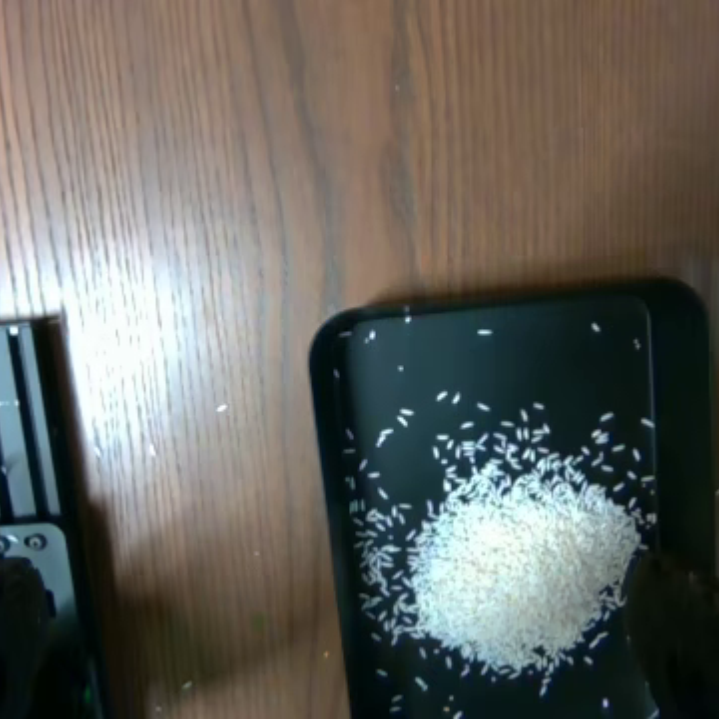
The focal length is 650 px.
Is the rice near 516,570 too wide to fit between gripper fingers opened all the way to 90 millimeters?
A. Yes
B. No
A

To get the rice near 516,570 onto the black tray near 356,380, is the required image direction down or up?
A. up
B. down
A

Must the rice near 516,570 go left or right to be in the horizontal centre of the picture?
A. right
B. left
B

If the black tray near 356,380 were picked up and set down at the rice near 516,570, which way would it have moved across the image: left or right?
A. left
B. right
B

